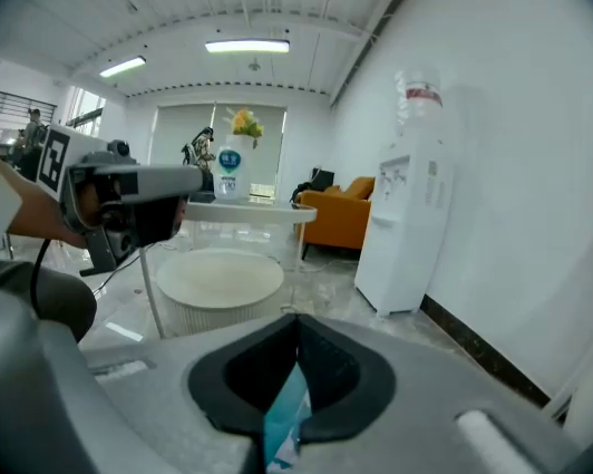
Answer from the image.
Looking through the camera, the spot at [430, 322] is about 0.7 m away.
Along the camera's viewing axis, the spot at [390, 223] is 0.7 m out.
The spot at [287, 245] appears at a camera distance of 1.7 m.
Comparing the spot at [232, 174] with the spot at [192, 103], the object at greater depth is the spot at [192, 103].
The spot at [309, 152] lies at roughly 3.6 m from the camera.
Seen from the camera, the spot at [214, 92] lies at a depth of 3.0 m.
